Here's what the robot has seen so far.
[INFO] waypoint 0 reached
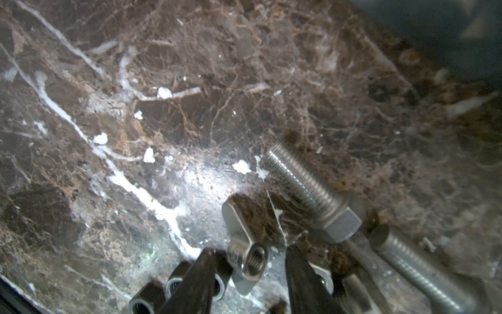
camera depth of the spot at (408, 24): 0.070 m
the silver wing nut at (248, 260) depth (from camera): 0.094 m
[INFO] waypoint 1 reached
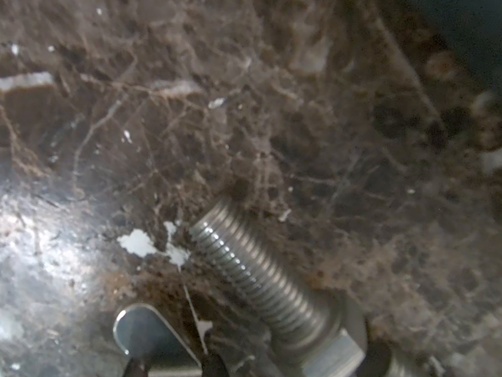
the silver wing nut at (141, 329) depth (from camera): 0.086 m
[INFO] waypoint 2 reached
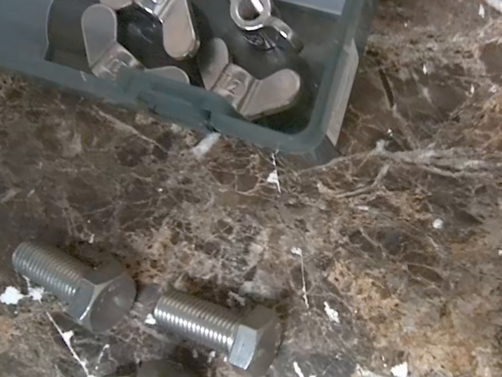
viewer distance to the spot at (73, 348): 0.233 m
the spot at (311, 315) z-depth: 0.197 m
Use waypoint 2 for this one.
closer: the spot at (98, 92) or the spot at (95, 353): The spot at (98, 92)
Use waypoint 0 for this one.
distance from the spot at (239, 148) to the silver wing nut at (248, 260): 0.058 m
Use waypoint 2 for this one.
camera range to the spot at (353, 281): 0.192 m
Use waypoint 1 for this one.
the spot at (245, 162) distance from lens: 0.091 m
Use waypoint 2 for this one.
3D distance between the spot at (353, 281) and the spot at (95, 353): 0.118 m
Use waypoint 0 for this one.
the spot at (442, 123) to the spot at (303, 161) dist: 0.067 m
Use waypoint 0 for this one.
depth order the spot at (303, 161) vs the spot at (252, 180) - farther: The spot at (252, 180)
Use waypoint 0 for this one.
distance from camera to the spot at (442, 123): 0.083 m
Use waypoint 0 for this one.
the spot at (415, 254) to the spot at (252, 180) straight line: 0.083 m
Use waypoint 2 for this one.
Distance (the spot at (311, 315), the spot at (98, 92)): 0.111 m
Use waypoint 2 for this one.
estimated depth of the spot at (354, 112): 0.203 m
